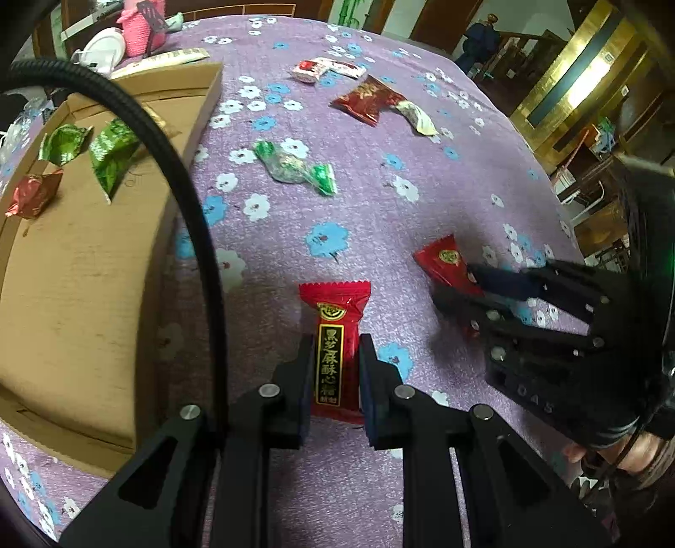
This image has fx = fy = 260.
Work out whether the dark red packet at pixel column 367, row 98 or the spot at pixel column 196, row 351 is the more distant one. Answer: the dark red packet at pixel column 367, row 98
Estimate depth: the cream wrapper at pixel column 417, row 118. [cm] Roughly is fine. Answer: 22 centimeters
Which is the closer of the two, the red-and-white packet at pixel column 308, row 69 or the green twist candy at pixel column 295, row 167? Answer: the green twist candy
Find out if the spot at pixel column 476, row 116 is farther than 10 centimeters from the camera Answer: yep
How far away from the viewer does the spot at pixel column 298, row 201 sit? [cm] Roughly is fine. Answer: 17 centimeters
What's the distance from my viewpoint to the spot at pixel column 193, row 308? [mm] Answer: 124 millimeters
